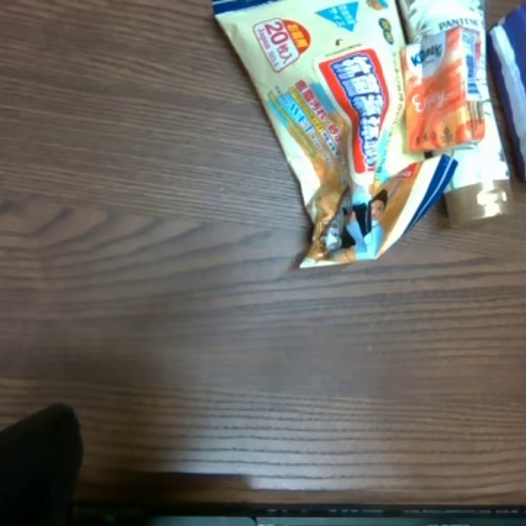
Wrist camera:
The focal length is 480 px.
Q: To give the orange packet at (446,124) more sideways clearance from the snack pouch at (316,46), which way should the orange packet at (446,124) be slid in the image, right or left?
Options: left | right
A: right
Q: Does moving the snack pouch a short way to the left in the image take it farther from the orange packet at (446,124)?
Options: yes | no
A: yes
